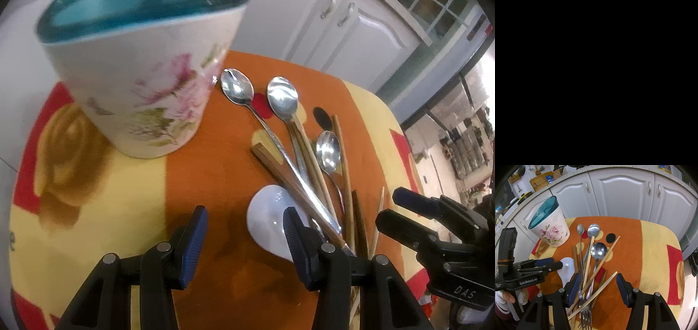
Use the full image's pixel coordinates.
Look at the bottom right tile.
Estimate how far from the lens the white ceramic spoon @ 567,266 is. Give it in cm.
19
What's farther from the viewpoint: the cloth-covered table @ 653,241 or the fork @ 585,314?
cloth-covered table
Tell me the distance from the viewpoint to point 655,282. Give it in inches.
5
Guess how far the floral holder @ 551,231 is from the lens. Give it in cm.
18
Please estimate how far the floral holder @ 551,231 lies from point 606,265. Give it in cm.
17
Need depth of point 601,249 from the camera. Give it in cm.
18
